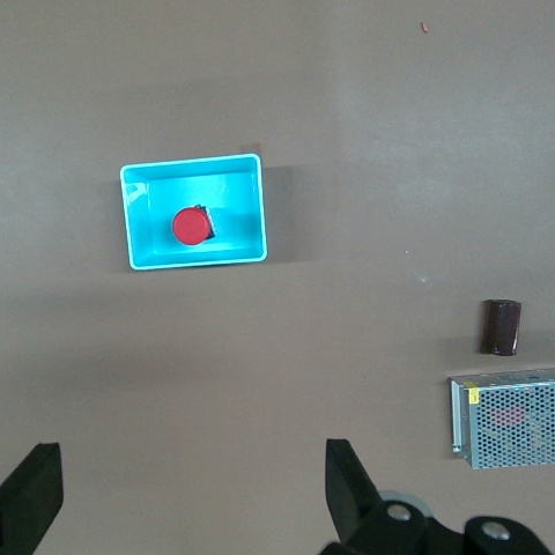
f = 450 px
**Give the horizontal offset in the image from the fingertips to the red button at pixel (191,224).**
23 millimeters left

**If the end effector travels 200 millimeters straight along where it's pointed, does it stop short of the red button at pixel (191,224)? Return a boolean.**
true

